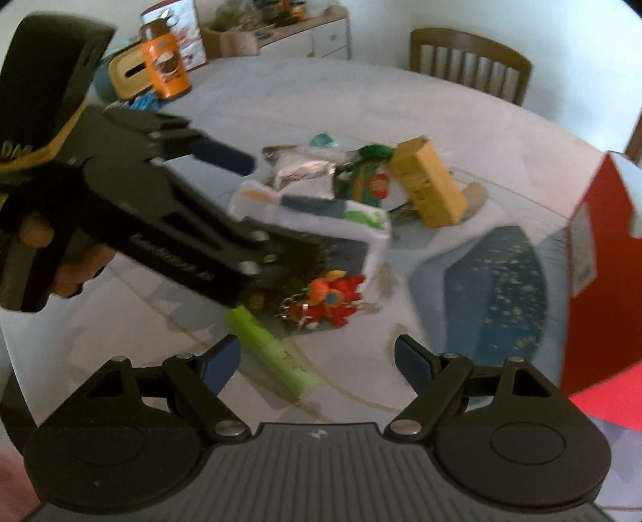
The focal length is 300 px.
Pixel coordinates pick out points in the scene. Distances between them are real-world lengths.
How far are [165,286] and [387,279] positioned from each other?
0.194 metres

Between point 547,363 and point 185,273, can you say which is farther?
point 547,363

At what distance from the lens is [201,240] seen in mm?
107

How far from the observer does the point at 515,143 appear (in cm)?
33.8

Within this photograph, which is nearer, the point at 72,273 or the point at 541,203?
the point at 72,273

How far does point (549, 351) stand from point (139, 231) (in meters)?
0.275

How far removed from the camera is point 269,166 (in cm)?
32.9

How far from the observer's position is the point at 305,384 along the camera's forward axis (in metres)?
0.178

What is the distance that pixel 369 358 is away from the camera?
19.9 centimetres

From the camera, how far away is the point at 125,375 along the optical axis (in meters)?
0.069

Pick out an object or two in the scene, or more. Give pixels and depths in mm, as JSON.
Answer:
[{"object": "orange bottle", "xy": [167, 66], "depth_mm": 448}, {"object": "wooden tissue box", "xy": [129, 76], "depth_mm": 508}]

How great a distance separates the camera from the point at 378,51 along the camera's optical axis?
100.8cm

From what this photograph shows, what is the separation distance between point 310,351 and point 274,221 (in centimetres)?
9.3

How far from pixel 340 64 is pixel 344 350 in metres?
0.584

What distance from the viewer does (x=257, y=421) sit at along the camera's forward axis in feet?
0.588

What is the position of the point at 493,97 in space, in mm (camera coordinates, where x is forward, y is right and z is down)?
(425, 327, -319)

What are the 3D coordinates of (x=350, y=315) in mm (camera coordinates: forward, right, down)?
(218, 23, 35)

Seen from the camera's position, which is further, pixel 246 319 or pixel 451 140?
pixel 451 140
